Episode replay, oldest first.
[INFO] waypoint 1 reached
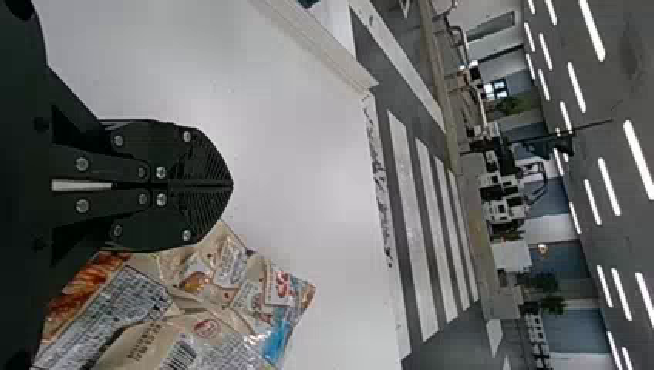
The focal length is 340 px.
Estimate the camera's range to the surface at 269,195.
1.3 ft
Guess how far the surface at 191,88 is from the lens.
1.1 ft
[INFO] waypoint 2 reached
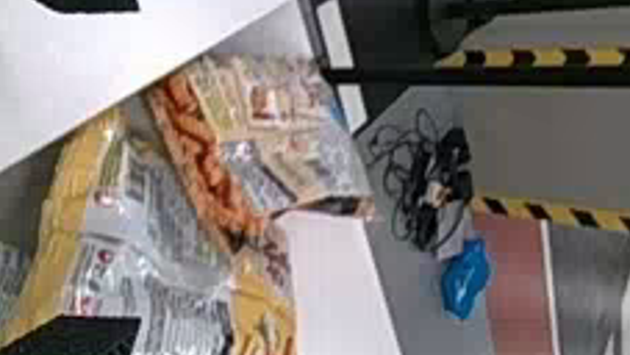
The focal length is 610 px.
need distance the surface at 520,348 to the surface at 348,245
10.6 ft
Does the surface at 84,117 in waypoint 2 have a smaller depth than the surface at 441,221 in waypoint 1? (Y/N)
Y
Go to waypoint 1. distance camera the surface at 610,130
19.8 ft
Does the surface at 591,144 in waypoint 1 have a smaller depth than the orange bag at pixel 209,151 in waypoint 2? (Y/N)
N
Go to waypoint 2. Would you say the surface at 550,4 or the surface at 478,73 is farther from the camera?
the surface at 550,4
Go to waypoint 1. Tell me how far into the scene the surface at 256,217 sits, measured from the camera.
1.2 ft
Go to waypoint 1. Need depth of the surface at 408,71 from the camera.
15.6 ft
